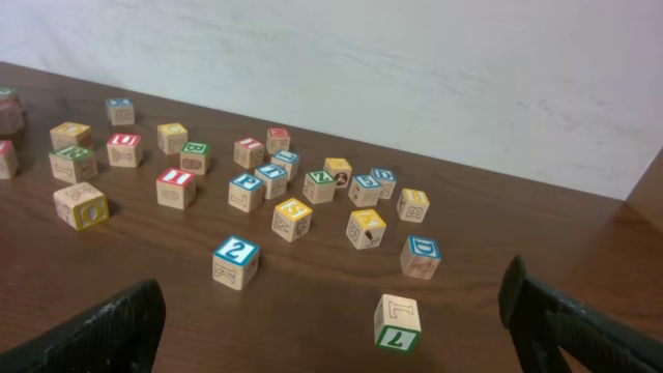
Gripper should avoid the green-lettered cube at pixel (397, 325). Up or down in the image? Answer in JSON.
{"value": "up"}
In the image, is the green-lettered cube at pixel (397, 325) down or up with respect to the yellow-faced cube at pixel (367, 226)? Answer in JSON.
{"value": "down"}
In this view, are the fingertips located to the left of the yellow-faced cube at pixel (367, 226)? Answer in JSON.
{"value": true}
From the camera's view, does the green-lettered cube at pixel (397, 325) sit left or right of the gripper? Answer in JSON.
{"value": "right"}
Would going 5 cm forward take the gripper's fingertips beyond the green-lettered cube at pixel (397, 325)? Answer in JSON.
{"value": false}
Would the fingertips overshoot the level of the yellow-faced cube at pixel (367, 226) were the gripper moved 10 cm forward along its axis? Answer in JSON.
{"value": false}
